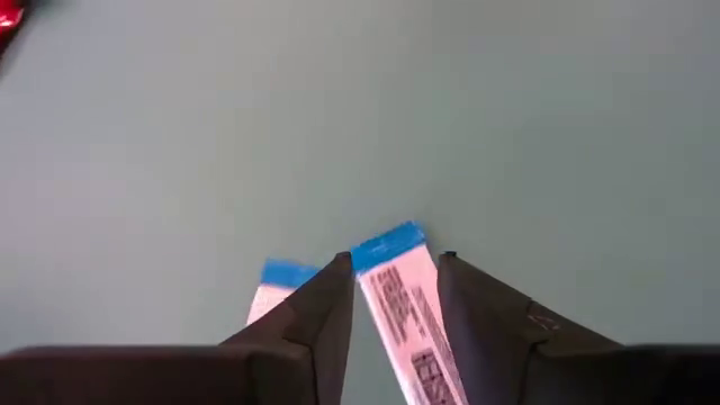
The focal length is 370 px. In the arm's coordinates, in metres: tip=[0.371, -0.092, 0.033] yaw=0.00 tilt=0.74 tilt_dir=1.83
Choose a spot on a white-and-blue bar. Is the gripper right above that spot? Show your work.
White-and-blue bar: pixel (406, 309)
Where the gripper would land: (408, 284)
Error right in the image ≈ -0.001 m
Error up in the image ≈ -0.009 m
Image right, in the arm's axes = (cos(yaw), sin(yaw)) = (cos(0.00), sin(0.00)) = (1.000, 0.000)
Image up, in the arm's axes = (-sin(yaw), cos(yaw)) = (0.000, 1.000)
Move = error right × image right + error up × image up = -0.001 × (1.000, 0.000) + (-0.009) × (0.000, 1.000) = (-0.001, -0.009) m
Goal = tip + move = (0.371, -0.092) + (-0.001, -0.009) = (0.370, -0.101) m
Length of the move = √((-0.001)² + (-0.009)²) = 0.009 m
Lined up (within 0.02 m)? 0.009 < 0.02, so yes
